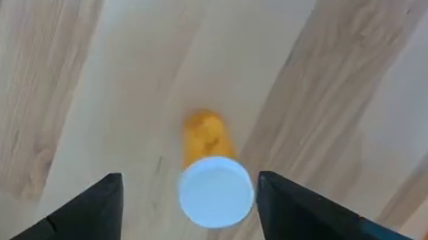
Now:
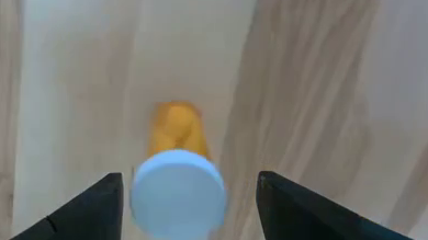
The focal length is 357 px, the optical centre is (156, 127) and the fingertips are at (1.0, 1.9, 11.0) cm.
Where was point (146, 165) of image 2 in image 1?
[196, 164]
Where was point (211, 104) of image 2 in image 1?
[237, 118]
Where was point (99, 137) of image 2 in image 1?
[136, 129]
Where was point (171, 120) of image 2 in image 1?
[205, 127]
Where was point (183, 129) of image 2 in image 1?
[215, 136]
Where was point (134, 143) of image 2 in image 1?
[166, 139]
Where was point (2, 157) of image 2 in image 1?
[50, 130]
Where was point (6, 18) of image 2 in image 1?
[83, 14]
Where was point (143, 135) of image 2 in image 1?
[176, 134]
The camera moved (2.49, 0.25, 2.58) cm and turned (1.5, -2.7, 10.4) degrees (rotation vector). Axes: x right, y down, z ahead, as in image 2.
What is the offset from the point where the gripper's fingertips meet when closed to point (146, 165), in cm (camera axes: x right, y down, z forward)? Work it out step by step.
Match in image 1: (196, 164)
Lens distortion: small
With the camera's turn undone = (196, 164) rotated by (-1.5, 2.7, -10.4) degrees = (220, 164)
Disparity in x = 220 - 146 = 74 px
Pixels from centre = 220 - 156 = 64 px
Depth = (focal length * move right - pixels from centre * move ahead) / disparity = (357 * 2.49 - 64 * 2.58) / 74 = (888.93 - 165.12) / 74 = 723.81 / 74 = 9.8 cm
Right of the camera = (x - centre x) * depth / focal length = (146 - 156) * 9.8 / 357 = -0.3 cm
Down from the camera = (y - centre y) * depth / focal length = (165 - 127) * 9.8 / 357 = 1.0 cm
Offset = (right, down, depth) - fingertips = (-0.3, 1.0, 9.8) - (1.0, 1.9, 11.0) = (-1.3, -0.9, -1.2) cm
Would closing now pinch that exact spot? maybe
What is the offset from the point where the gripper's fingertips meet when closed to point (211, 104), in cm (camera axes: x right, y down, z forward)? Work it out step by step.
Match in image 1: (237, 118)
Lens distortion: small
With the camera's turn undone = (237, 118) rotated by (-1.5, 2.7, -10.4) degrees = (253, 111)
Disparity in x = 253 - 211 = 42 px
Pixels from centre = 253 - 156 = 97 px
Depth = (focal length * move right - pixels from centre * move ahead) / disparity = (357 * 2.49 - 97 * 2.58) / 42 = (888.93 - 250.26) / 42 = 638.67 / 42 = 15.2 cm
Right of the camera = (x - centre x) * depth / focal length = (211 - 156) * 15.2 / 357 = 2.3 cm
Down from the camera = (y - centre y) * depth / focal length = (104 - 127) * 15.2 / 357 = -1.0 cm
Offset = (right, down, depth) - fingertips = (2.3, -1.0, 15.2) - (1.0, 1.9, 11.0) = (1.3, -2.9, 4.2) cm
Would closing now pinch that exact spot? no
